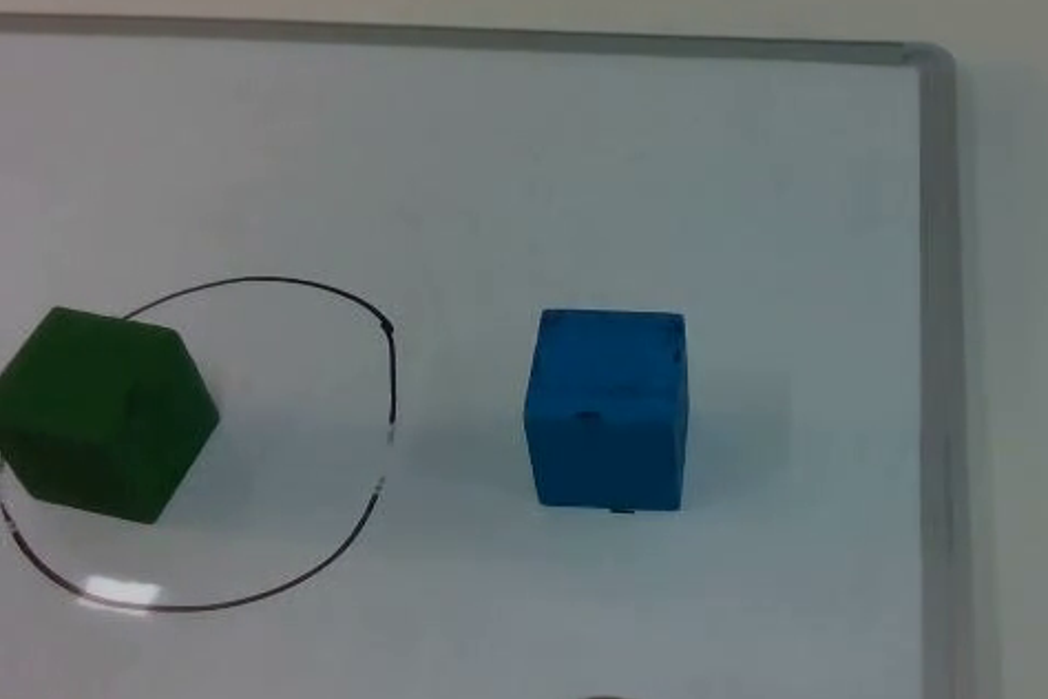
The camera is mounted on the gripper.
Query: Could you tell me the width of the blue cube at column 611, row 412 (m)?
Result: Somewhere near 0.053 metres.
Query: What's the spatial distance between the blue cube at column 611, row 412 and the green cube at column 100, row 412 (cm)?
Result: Somewhere around 16.5 centimetres.
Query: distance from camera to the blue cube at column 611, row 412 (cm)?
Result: It's 42.7 centimetres away.
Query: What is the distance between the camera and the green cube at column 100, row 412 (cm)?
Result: I'd say 43.8 centimetres.
